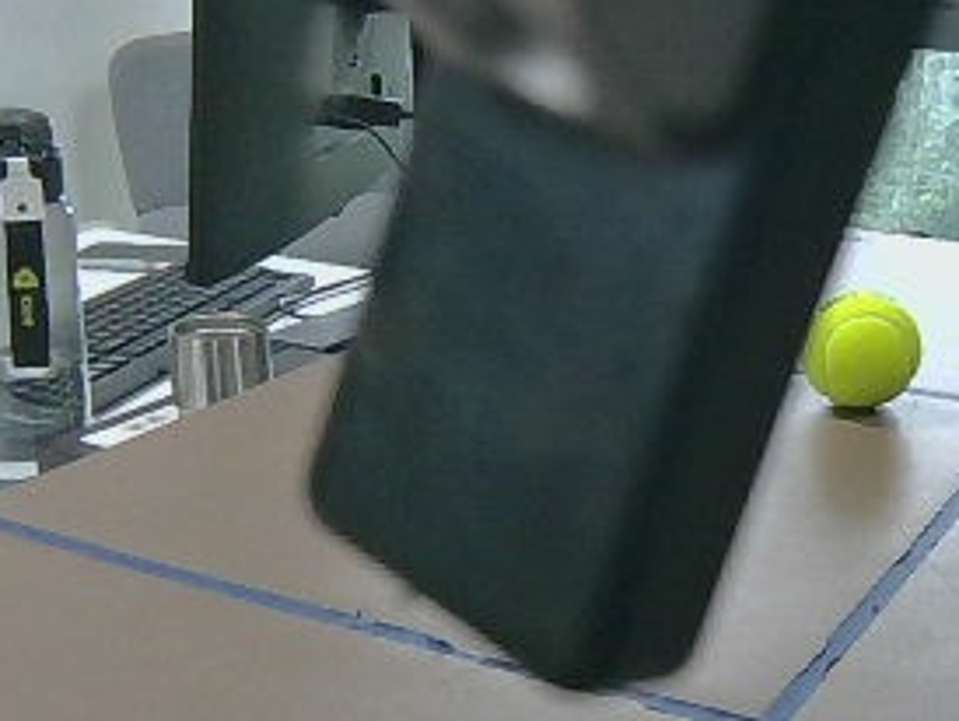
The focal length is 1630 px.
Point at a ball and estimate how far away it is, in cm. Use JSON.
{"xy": [859, 358], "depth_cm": 88.7}
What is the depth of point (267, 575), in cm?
68.4
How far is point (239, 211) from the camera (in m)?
1.011
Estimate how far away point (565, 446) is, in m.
0.114
